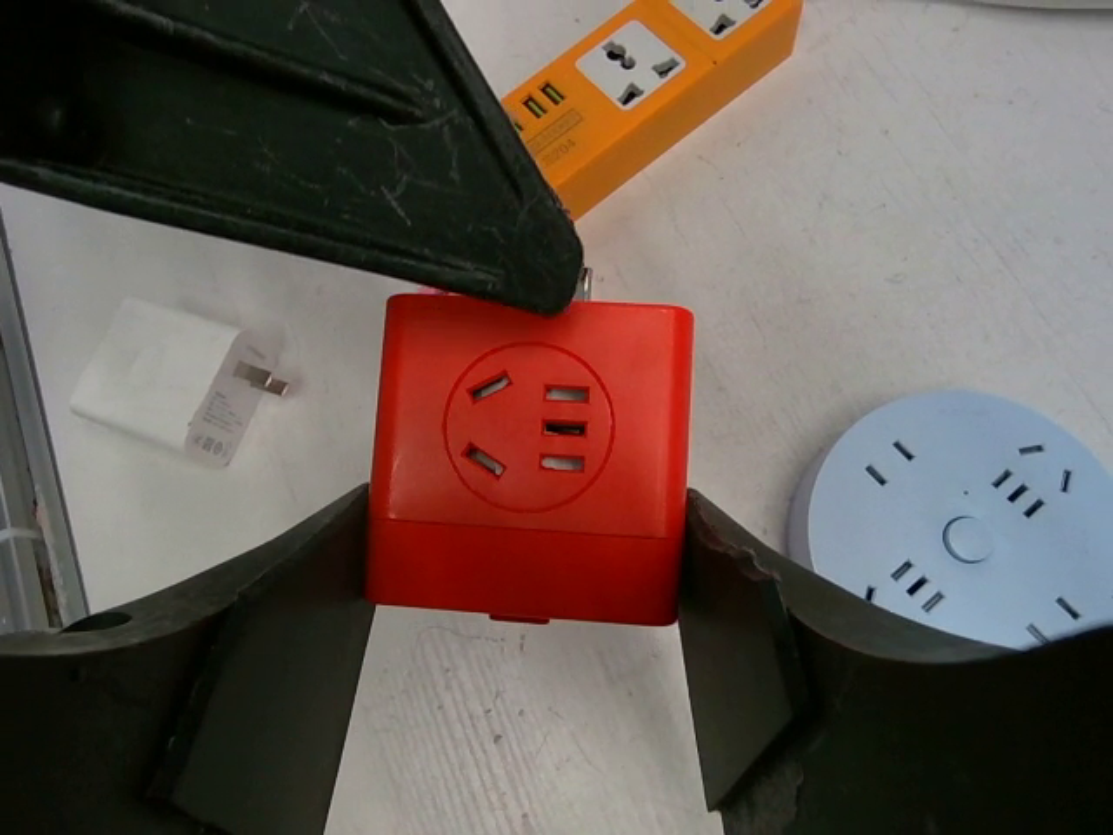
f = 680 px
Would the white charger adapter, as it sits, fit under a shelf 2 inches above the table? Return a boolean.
True
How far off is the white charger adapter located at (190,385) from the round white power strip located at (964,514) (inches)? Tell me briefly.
Looks like 10.9 inches.
